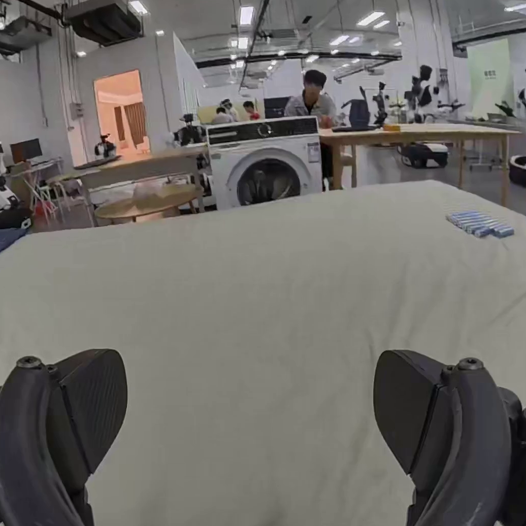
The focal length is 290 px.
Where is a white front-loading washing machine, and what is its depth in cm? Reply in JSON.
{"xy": [260, 159], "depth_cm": 146.8}
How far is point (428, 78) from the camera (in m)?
3.371
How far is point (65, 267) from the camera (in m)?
0.667
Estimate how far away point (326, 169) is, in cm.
161.8
